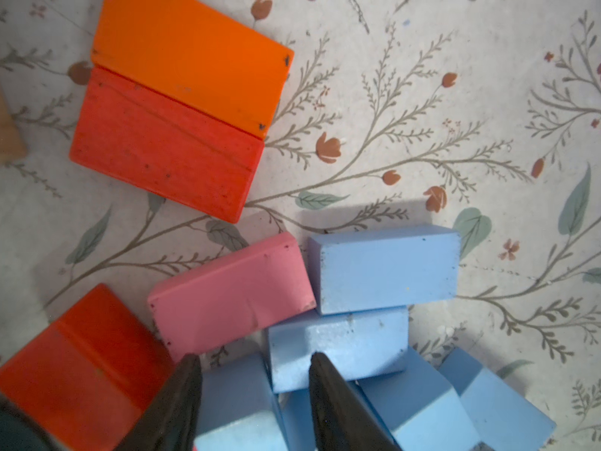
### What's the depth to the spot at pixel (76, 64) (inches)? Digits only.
3.1

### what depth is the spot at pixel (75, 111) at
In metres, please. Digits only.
0.082

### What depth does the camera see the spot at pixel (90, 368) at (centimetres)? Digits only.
7.6

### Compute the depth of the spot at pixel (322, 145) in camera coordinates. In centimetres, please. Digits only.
10.8

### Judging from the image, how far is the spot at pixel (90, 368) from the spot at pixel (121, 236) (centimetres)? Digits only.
4.5

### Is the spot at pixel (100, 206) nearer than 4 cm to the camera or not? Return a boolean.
False

